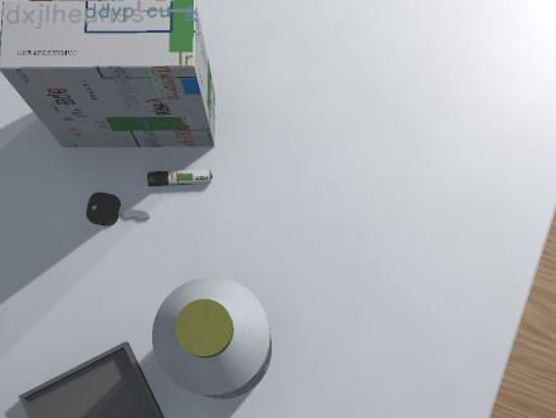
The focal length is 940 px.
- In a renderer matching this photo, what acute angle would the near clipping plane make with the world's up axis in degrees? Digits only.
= 77
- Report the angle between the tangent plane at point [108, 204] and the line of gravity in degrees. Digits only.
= 90
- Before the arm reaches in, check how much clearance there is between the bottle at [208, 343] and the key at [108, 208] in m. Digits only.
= 0.071
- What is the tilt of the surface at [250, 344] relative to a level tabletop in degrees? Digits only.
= 56
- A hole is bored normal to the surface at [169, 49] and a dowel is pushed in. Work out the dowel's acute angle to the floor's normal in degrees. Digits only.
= 0
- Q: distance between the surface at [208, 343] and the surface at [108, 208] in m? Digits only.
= 0.204
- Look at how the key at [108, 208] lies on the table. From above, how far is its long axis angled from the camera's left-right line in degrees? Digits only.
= 10
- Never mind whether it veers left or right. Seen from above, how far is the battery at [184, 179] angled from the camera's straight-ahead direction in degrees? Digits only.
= 89
